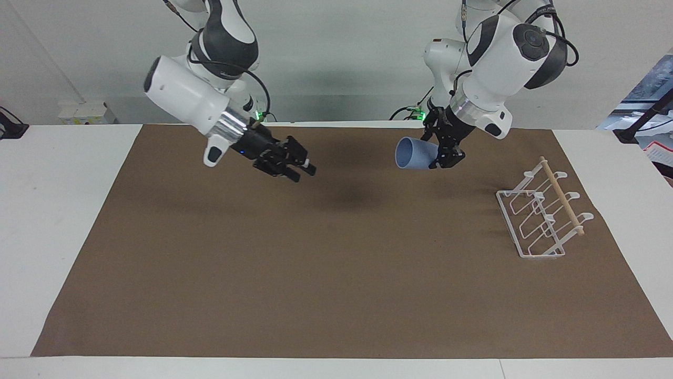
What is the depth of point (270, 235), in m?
0.970
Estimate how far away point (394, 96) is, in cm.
192.0
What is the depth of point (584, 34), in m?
1.633
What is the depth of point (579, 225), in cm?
80.7
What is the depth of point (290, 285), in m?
0.882
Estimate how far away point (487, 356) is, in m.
0.787
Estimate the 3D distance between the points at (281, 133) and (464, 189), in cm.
68.1
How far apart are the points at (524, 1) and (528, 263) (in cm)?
67.5
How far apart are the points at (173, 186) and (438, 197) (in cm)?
87.1
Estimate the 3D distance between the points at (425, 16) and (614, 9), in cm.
90.1
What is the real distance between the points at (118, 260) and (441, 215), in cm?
96.2
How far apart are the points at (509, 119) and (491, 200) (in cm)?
46.3
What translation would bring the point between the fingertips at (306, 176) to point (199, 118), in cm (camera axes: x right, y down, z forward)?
-17.6, -9.6, -16.0
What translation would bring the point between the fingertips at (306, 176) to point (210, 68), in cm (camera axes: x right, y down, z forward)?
-15.9, -18.7, -15.4
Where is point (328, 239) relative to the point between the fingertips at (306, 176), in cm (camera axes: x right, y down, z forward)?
4.5, 17.9, 23.0
